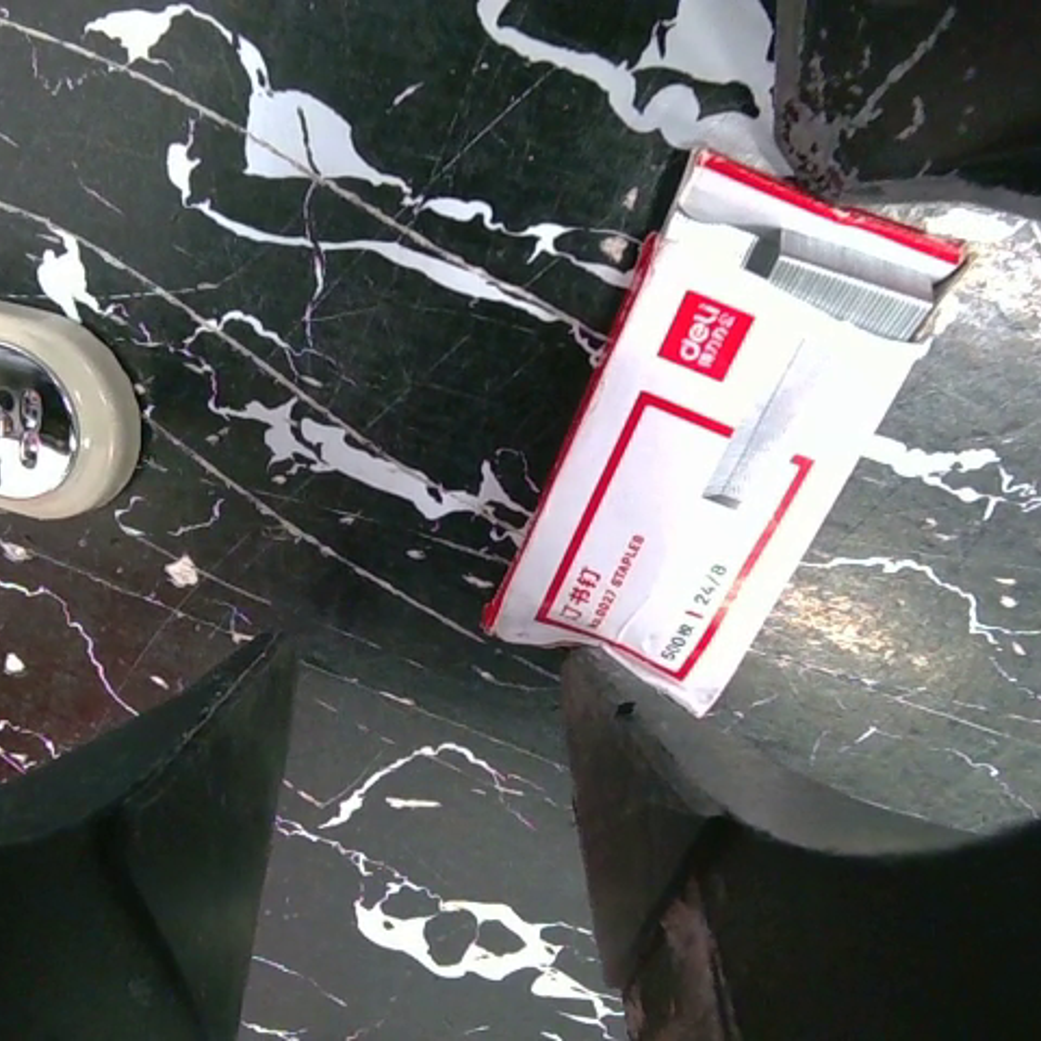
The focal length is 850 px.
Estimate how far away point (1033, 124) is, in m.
0.070
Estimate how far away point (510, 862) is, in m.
0.172
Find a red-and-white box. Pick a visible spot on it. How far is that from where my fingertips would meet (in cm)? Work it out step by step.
Where the fingertips would meet: at (426, 638), depth ≈ 14.9 cm
Red-and-white box: at (634, 564), depth ≈ 13.1 cm
Forward = object depth - fingertip depth = 13.1 - 14.9 = -1.8 cm
Right of the fingertips ≈ 3.3 cm
Down from the fingertips ≈ -1.4 cm
Straight-line distance = sqrt(forward^2 + right^2 + down^2) = sqrt((-1.8)^2 + 3.3^2 + (-1.4)^2) = 4.0 cm
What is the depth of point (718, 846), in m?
0.070
